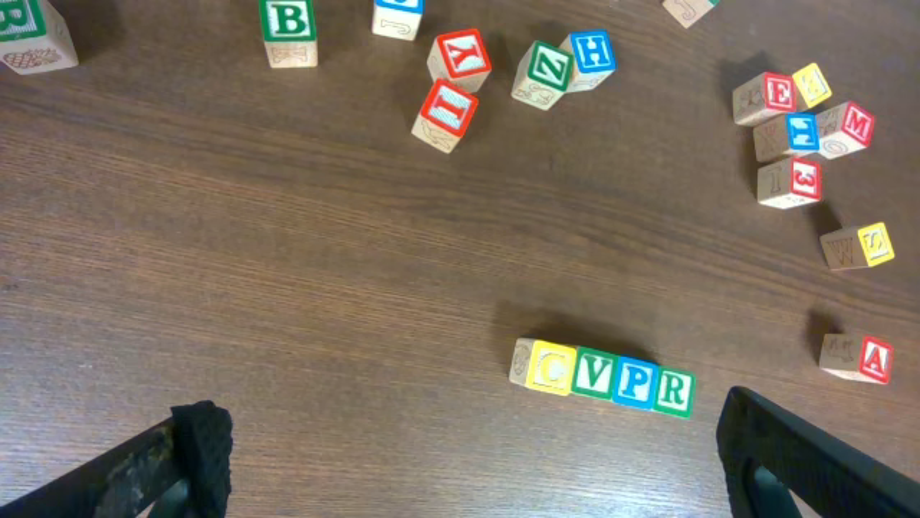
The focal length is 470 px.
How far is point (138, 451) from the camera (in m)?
0.074
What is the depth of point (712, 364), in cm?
35.5
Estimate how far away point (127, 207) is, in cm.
26.8
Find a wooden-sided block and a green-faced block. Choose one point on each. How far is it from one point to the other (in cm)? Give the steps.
Wooden-sided block: pixel (857, 357), depth ≈ 35.6 cm
Green-faced block: pixel (595, 364), depth ≈ 29.8 cm
Difference across the image ≈ 22.0 cm
Depth difference = 35.6 − 29.8 = 5.8 cm
Distance = √(difference across the image² + depth difference²) = √(22.0² + 5.8²) = 22.8 cm
